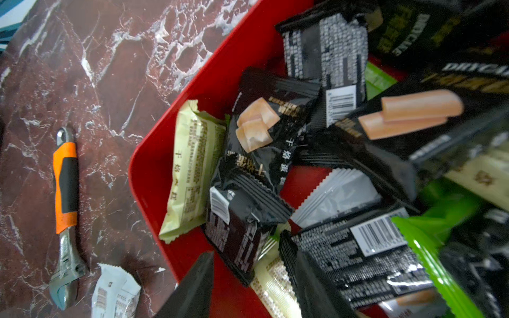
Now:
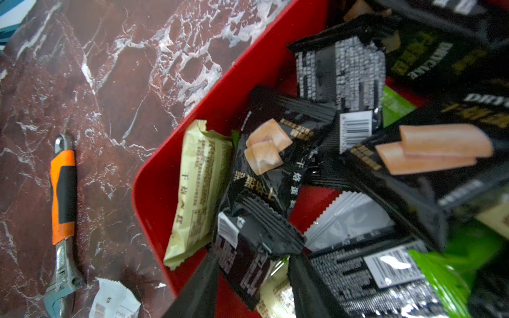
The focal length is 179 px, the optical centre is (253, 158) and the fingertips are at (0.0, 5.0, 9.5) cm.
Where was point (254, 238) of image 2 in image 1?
[244, 210]
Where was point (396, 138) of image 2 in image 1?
[378, 109]
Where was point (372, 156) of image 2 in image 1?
[355, 126]
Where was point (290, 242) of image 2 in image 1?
[278, 212]
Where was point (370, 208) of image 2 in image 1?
[358, 183]
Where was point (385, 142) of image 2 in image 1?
[367, 113]
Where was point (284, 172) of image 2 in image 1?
[274, 150]
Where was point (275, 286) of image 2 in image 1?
[268, 264]
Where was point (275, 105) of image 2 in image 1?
[264, 84]
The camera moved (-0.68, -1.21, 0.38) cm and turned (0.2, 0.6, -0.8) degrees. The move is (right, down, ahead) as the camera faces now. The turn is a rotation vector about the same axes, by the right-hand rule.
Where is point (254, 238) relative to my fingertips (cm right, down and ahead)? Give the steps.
Match in image 1: (244, 210)
Lens distortion: small
Without the rotation = (244, 210) rotated by (-0.2, -0.6, 0.8) degrees = (241, 211)
Disparity in y = 211 − 238 = -27 px
Pixels from centre = 211 − 158 = 53 px
Depth = (focal length × move down − pixels from centre × move ahead) / disparity = (179 × (-1.21) − 53 × 0.38) / (-27) = (-216.59 − 20.14) / (-27) = -236.73 / (-27) = 8.8 cm
Right of the camera ≈ 0.1 cm
Down from the camera ≈ 3.7 cm
Offset = (right, down, depth) − fingertips = (0.1, 3.7, 8.8) − (0.0, 5.0, 9.5) = (0.1, -1.3, -0.7) cm
Would the fingertips close on that exact spot? maybe
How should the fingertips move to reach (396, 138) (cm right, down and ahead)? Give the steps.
Match in image 1: (378, 109)
Lens distortion: small
Without the rotation = (378, 109) rotated by (-0.2, -0.6, 0.8) degrees = (376, 112)
Disparity in y = 112 − 138 = -26 px
Pixels from centre = 112 − 158 = -46 px
Depth = (focal length × move down − pixels from centre × move ahead) / disparity = (179 × (-1.21) − (-46) × 0.38) / (-26) = (-216.59 − (-17.48)) / (-26) = -199.11 / (-26) = 7.7 cm
Right of the camera = (x − centre x) × depth / focal length = (396 − 253) × 7.7 / 179 = 6.2 cm
Down from the camera = (y − centre y) × depth / focal length = (138 − 158) × 7.7 / 179 = -0.9 cm
Offset = (right, down, depth) − fingertips = (6.2, -0.9, 7.7) − (0.0, 5.0, 9.5) = (6.2, -5.9, -1.8) cm
Would the fingertips close on that exact spot? no
